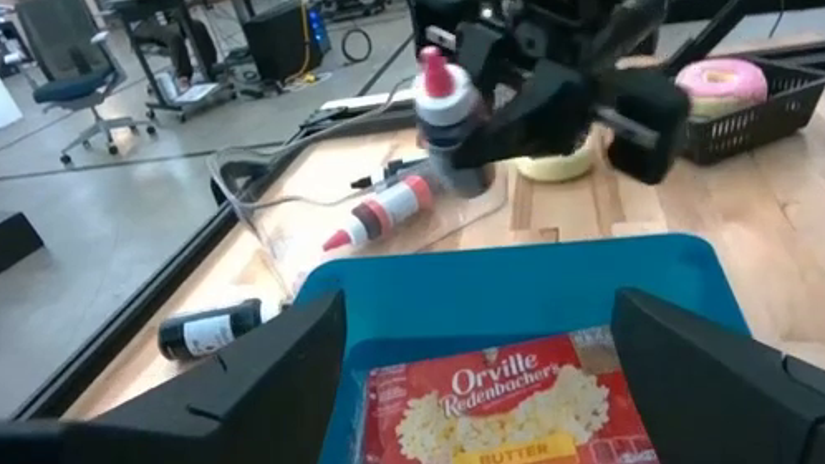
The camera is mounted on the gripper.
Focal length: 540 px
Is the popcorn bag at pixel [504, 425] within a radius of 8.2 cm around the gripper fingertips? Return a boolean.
False

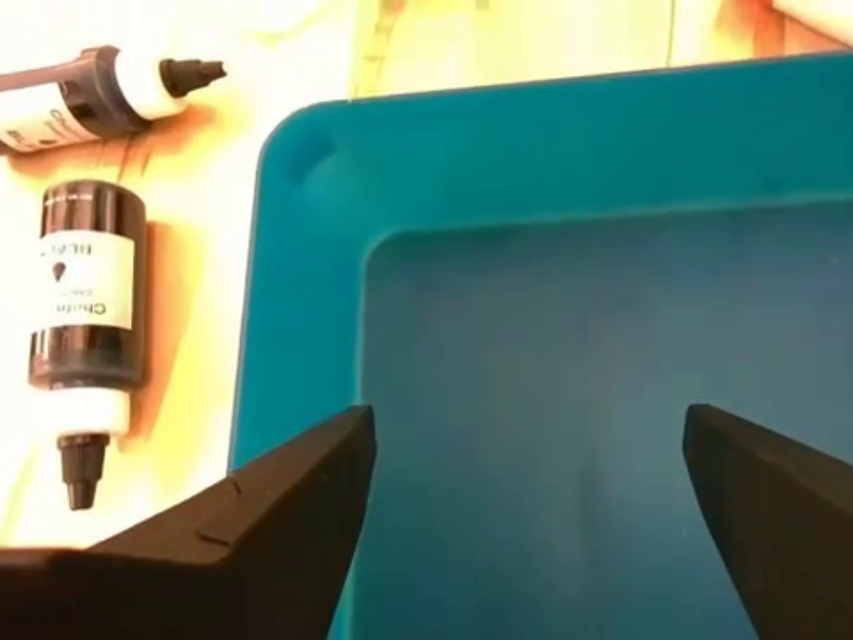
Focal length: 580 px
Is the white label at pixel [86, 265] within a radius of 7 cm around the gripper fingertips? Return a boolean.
False

